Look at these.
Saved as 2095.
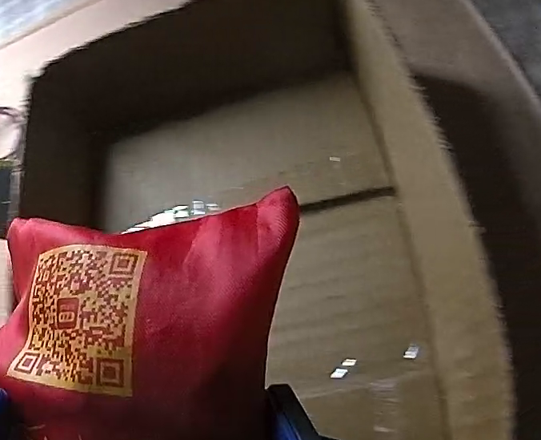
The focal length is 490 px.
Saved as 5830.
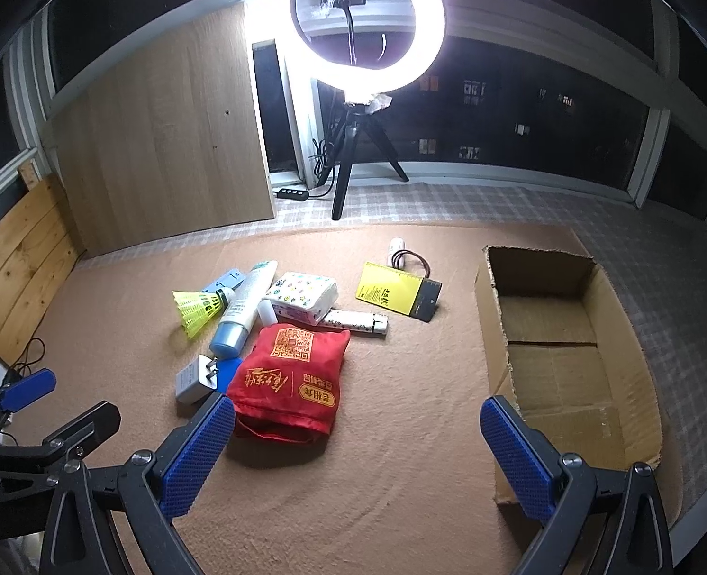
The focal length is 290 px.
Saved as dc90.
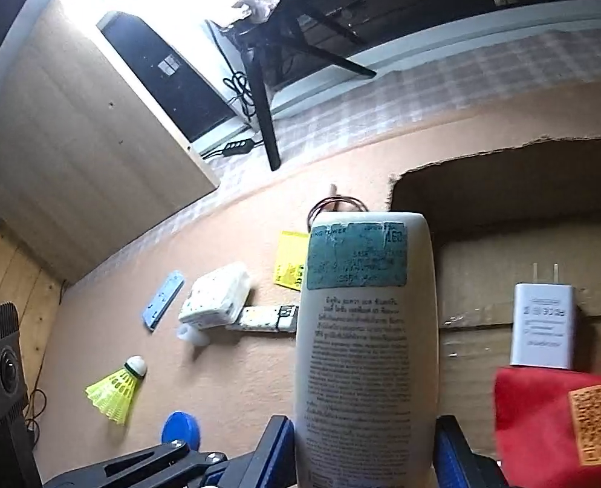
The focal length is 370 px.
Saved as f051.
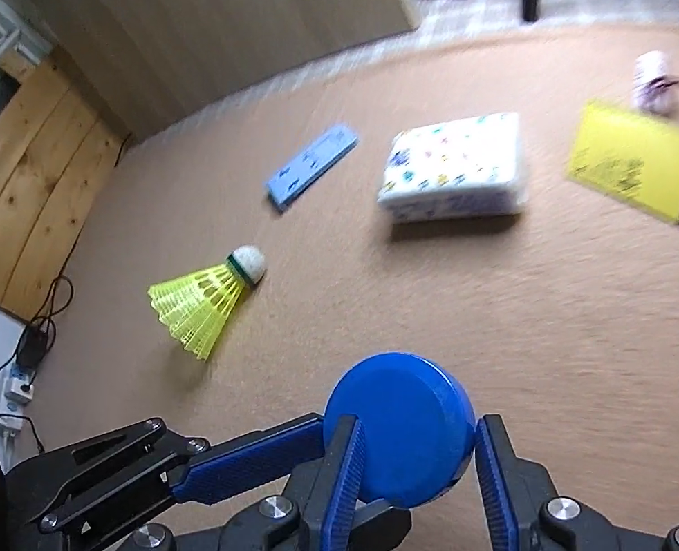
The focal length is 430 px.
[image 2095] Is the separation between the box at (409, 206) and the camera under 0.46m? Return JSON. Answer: {"value": true}
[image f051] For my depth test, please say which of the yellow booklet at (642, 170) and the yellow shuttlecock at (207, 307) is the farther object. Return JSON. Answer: {"value": "yellow shuttlecock"}
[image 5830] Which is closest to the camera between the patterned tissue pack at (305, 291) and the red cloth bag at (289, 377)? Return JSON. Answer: {"value": "red cloth bag"}
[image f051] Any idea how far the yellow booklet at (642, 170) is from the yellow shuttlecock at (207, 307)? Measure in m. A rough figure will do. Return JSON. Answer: {"value_m": 0.27}
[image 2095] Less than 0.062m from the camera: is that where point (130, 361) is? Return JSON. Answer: {"value": false}
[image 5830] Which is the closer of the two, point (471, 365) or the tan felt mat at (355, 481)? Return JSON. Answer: {"value": "tan felt mat at (355, 481)"}
